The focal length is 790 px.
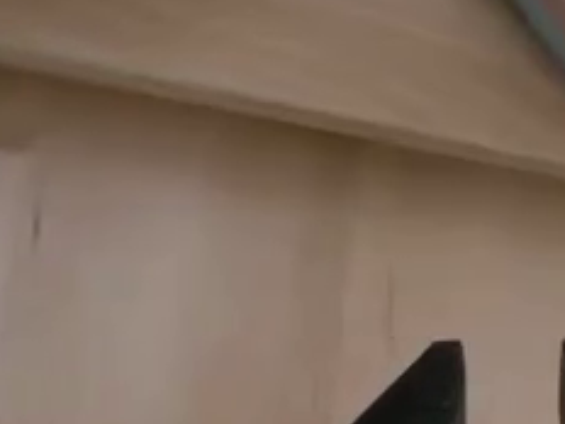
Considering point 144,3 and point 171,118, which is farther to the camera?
point 171,118

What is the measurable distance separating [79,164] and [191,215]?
34 mm

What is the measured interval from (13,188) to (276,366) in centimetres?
8.7

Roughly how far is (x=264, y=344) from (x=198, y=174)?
5.4 cm

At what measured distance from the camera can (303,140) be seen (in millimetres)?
248

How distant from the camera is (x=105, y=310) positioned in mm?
228

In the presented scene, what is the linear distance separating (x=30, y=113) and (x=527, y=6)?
0.142 meters

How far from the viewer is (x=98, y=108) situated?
244 millimetres

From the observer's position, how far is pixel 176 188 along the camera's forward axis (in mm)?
240

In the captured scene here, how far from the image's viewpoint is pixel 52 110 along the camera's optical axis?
243 mm

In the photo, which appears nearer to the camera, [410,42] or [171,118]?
[410,42]

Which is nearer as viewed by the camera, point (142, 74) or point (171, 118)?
point (142, 74)

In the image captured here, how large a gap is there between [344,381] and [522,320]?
0.195ft

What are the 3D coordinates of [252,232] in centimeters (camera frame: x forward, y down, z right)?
(23.8, 0.6, -0.8)

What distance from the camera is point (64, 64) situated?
20.2 cm

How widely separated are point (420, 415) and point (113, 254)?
0.164 m

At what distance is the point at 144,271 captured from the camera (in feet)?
0.762

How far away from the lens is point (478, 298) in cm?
23.9

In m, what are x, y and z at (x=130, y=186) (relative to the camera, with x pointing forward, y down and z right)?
(0.239, -0.007, -0.041)

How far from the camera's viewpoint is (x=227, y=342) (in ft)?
0.750

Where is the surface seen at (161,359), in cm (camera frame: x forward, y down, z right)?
(22.6, 4.0, -3.1)
